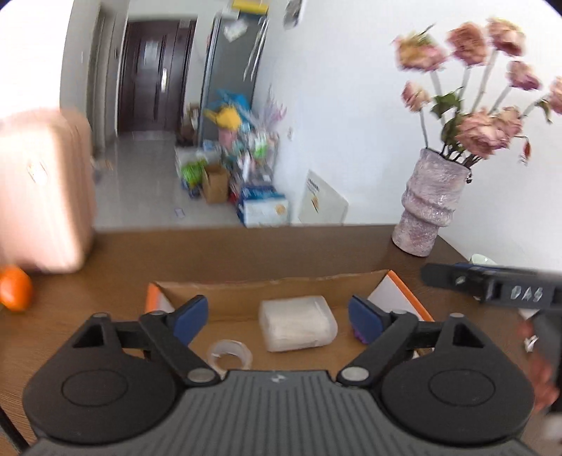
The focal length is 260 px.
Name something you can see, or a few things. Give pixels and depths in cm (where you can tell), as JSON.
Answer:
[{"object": "clear tape roll", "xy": [230, 355]}, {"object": "white translucent block", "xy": [298, 327], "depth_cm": 29.7}, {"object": "open cardboard box", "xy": [234, 304], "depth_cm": 31.3}]

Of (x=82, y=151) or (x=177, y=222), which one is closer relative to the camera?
(x=82, y=151)

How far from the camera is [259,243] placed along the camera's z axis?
1.619 ft

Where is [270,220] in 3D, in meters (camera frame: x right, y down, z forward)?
(-0.061, -0.095, 1.721)

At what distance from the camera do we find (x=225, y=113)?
229.1 centimetres

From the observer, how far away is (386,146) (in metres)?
0.946

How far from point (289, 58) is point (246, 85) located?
0.928m

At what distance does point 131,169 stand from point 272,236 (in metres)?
2.724

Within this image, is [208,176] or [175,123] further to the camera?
[175,123]

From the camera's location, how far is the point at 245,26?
2.084m

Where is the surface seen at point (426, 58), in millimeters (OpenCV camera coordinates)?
(183, -219, 234)

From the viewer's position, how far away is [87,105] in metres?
2.329

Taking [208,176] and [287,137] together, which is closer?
[287,137]

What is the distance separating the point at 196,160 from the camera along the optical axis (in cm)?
238.3

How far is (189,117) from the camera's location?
139.30 inches

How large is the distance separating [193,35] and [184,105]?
1.260m

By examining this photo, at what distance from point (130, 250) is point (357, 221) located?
0.949 m

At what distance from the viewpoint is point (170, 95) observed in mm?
3622
